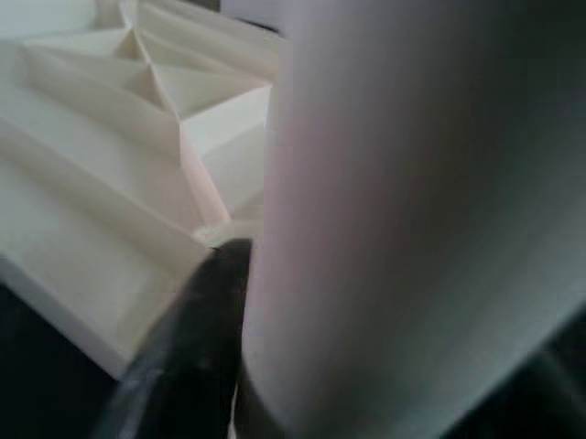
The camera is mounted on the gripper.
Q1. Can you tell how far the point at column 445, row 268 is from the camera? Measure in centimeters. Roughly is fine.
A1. 6 centimeters.

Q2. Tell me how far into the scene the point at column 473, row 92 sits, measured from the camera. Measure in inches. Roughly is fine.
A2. 2 inches.

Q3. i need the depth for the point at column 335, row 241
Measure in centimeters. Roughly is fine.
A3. 6 centimeters.

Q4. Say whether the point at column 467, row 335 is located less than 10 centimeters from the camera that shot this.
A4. Yes.

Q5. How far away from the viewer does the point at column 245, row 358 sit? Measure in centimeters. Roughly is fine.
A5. 6 centimeters.

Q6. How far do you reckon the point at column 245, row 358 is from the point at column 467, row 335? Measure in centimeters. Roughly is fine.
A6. 4 centimeters.

